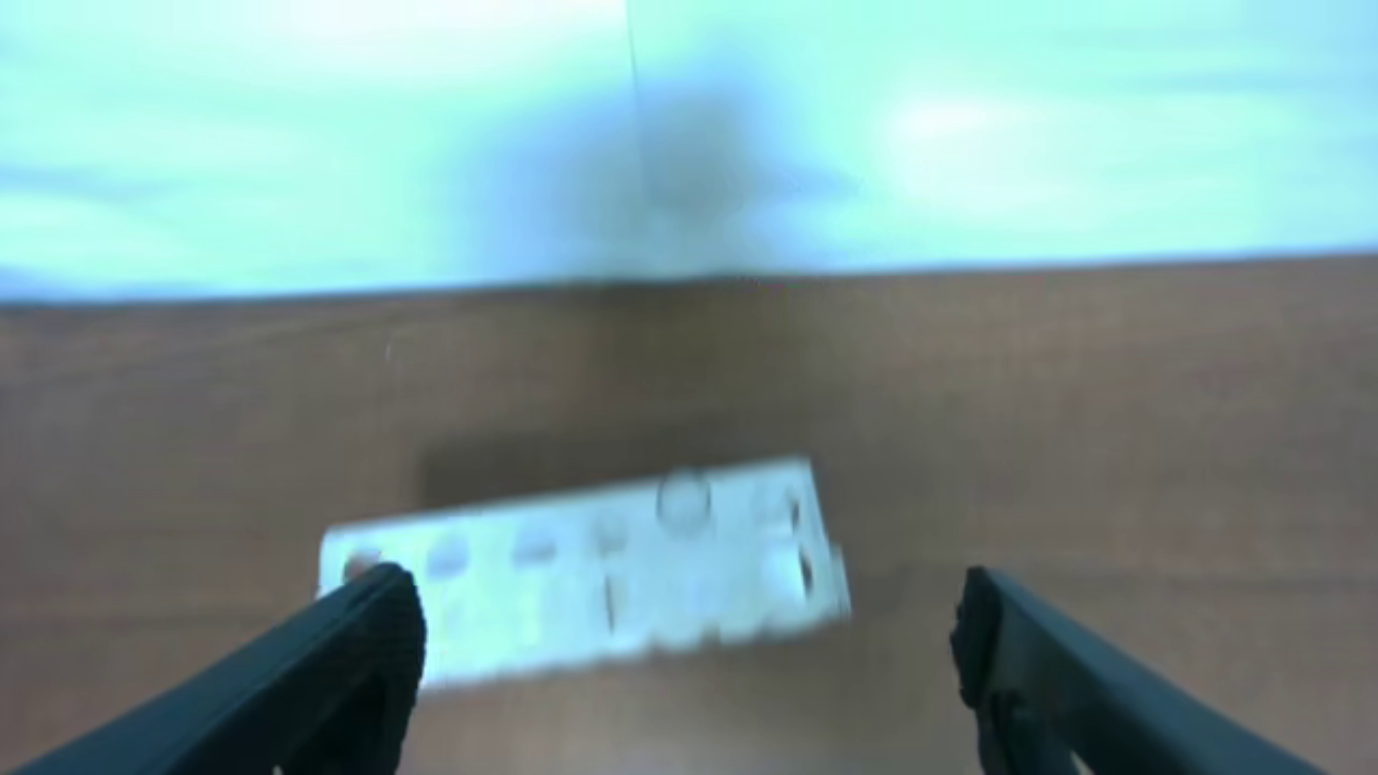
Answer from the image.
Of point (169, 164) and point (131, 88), point (169, 164) is lower.
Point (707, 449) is 0.000 m above the table.
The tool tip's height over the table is 0.233 m.
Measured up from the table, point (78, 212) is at 0.073 m.
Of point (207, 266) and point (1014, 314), point (207, 266) is higher.
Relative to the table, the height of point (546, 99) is 0.128 m.
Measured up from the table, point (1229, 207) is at 0.043 m.
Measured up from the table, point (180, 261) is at 0.032 m.
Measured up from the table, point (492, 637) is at 0.086 m.
